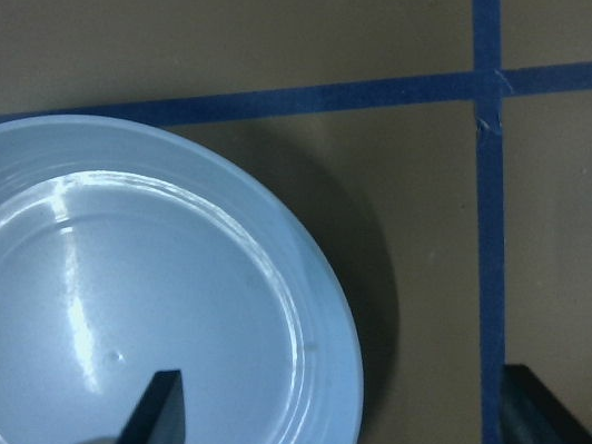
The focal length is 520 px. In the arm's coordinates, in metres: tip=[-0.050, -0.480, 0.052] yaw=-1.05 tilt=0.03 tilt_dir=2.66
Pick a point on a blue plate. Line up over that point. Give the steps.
Blue plate: pixel (109, 282)
Going straight down, the gripper lands at: (334, 335)
Gap right in the picture ≈ -0.089 m
Gap up in the picture ≈ 0.019 m
Picture right, in the arm's axes = (cos(yaw), sin(yaw)) = (cos(-1.05), sin(-1.05)) = (0.498, -0.867)
Picture up, in the arm's axes = (-sin(yaw), cos(yaw)) = (0.867, 0.498)
Move = gap right × picture right + gap up × picture up = -0.089 × (0.498, -0.867) + 0.019 × (0.867, 0.498) = (-0.028, 0.087) m
Goal = tip + move = (-0.050, -0.480) + (-0.028, 0.087) = (-0.078, -0.393) m
Distance to move = √((-0.028)² + 0.087²) = 0.091 m
Lined up already (within 0.02 m)? 0.091 ≥ 0.02, so no
